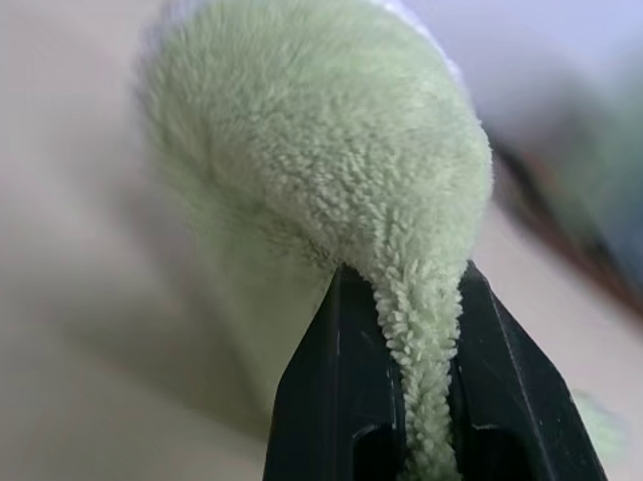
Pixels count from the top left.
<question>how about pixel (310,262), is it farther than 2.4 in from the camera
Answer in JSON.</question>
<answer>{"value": true}</answer>
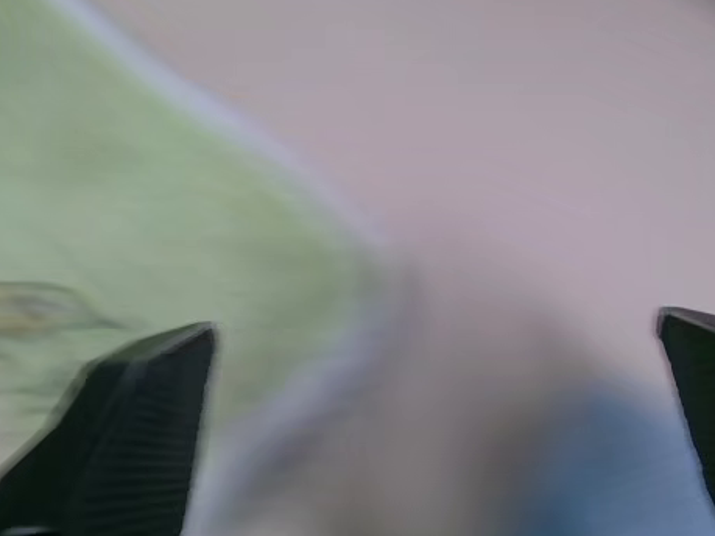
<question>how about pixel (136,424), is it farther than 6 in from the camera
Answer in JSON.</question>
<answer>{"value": false}</answer>
